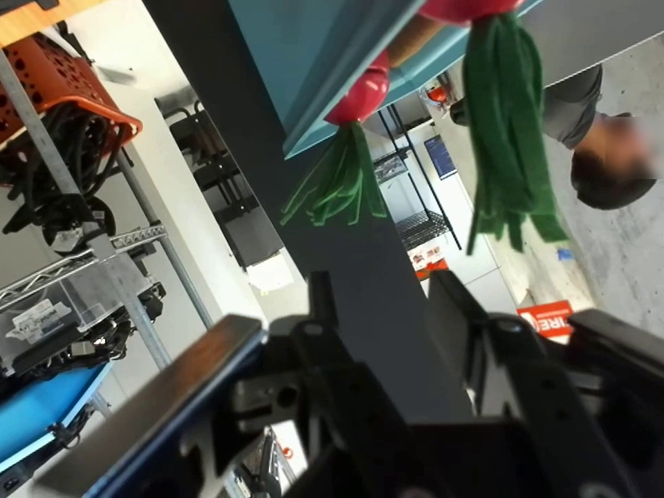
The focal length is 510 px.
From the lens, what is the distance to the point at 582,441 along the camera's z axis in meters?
0.080

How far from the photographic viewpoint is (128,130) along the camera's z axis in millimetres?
1171

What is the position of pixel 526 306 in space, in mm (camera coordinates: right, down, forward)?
(921, 275, 2462)

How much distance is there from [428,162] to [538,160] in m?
4.214

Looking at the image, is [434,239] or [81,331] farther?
[434,239]

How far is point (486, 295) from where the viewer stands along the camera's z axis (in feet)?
13.613

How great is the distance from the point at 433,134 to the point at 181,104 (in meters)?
2.169

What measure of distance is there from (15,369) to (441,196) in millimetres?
3734

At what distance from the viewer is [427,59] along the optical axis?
295 millimetres

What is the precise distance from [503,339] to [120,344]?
985 millimetres

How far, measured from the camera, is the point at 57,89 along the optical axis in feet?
3.012

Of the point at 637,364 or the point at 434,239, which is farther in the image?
the point at 434,239

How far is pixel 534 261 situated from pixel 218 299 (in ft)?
4.549

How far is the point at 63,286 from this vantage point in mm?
843

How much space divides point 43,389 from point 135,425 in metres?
0.963

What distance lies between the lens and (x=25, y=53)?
0.931 meters

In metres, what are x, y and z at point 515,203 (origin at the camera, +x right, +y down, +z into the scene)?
(0.050, -0.013, 0.142)

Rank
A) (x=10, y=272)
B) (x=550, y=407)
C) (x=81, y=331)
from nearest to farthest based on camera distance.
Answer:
(x=550, y=407)
(x=81, y=331)
(x=10, y=272)

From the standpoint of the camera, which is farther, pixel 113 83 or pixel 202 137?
pixel 202 137

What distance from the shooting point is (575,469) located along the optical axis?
0.074 meters

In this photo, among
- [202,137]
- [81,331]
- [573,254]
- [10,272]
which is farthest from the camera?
[202,137]

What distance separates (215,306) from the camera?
185.1cm

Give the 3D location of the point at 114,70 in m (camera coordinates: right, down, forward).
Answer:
(-0.878, -0.722, 2.002)
